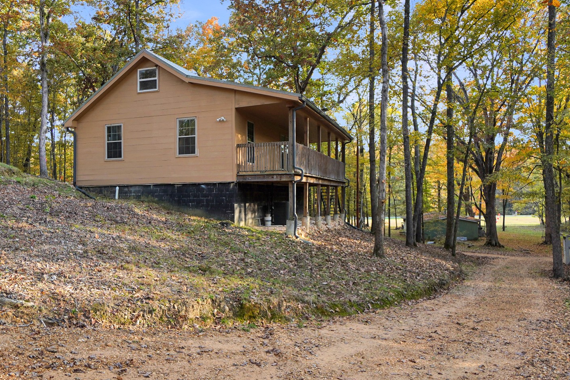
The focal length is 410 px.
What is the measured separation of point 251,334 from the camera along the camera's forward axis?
6.83m

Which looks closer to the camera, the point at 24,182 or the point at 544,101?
the point at 24,182

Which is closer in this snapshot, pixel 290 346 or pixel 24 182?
pixel 290 346

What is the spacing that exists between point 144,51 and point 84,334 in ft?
42.8

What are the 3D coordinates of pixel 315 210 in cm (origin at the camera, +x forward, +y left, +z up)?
(3048, -217, -146)

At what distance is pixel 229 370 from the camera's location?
5.22 m

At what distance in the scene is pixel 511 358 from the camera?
6238mm

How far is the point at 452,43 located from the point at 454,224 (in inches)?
324

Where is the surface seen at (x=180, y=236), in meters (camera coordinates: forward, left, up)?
(11.71, 3.06, -1.33)

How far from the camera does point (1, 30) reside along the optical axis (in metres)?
26.1

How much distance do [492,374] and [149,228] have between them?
9.21 m

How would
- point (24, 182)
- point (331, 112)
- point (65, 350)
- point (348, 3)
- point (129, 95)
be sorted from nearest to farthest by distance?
1. point (65, 350)
2. point (24, 182)
3. point (129, 95)
4. point (348, 3)
5. point (331, 112)

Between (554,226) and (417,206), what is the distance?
783 centimetres

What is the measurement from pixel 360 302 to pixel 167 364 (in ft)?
17.4

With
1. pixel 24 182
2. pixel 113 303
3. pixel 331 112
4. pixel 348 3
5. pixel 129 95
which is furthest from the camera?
pixel 331 112

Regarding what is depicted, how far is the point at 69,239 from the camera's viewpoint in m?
9.12

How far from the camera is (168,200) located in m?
16.0

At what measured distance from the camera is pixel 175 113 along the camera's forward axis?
15.9m

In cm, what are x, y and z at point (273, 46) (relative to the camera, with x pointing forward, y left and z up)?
(2244, 65, 802)

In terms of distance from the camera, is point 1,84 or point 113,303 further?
point 1,84

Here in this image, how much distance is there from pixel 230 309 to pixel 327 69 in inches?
770

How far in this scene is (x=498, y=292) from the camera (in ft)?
39.6

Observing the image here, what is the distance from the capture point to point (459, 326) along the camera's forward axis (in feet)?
26.9
